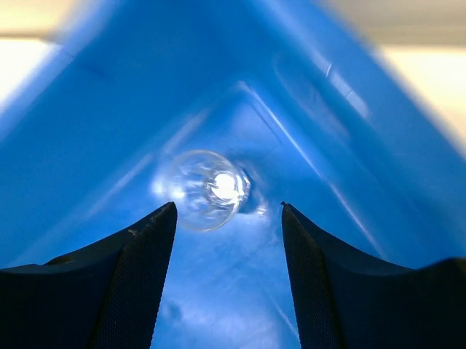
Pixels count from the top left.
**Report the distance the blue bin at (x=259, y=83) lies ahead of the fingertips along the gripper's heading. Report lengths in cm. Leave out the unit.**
15.9

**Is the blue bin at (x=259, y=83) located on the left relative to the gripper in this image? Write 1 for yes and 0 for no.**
0

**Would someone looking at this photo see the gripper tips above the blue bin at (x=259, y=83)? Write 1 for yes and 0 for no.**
0

